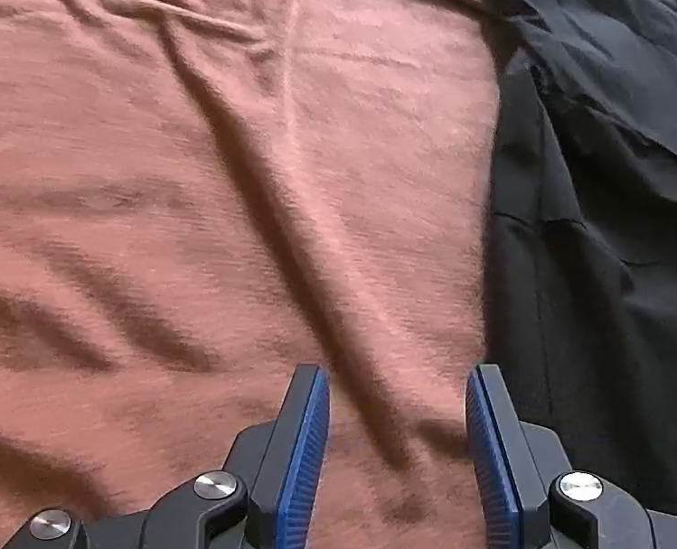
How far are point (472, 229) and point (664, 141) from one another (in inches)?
5.18

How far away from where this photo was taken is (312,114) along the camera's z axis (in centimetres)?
20.6

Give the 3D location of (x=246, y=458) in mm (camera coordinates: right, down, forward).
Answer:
(-16, 31, 88)

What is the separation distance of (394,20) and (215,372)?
19.8cm

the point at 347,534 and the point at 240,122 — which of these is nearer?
the point at 347,534

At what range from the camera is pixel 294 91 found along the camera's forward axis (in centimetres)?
21.0

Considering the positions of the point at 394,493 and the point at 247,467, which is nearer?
the point at 247,467

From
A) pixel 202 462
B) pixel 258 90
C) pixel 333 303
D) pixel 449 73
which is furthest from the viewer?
pixel 449 73

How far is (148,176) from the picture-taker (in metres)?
0.17

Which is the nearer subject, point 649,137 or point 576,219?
point 576,219

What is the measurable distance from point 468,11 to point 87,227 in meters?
0.23

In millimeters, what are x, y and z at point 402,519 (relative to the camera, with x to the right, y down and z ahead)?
(16, 66, 137)

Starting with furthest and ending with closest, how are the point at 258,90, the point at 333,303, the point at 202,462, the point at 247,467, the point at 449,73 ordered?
the point at 449,73
the point at 258,90
the point at 333,303
the point at 202,462
the point at 247,467

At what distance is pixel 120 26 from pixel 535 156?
0.18m

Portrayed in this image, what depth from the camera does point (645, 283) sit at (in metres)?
0.19

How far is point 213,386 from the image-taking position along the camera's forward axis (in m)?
0.14

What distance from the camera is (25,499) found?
11.3cm

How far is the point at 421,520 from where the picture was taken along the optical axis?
0.453 ft

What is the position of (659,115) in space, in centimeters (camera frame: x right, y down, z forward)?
(16.9, -8.3, 24.9)

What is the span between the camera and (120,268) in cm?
15.1

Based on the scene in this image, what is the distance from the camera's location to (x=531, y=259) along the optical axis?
17.4 cm

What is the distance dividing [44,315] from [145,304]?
30 mm
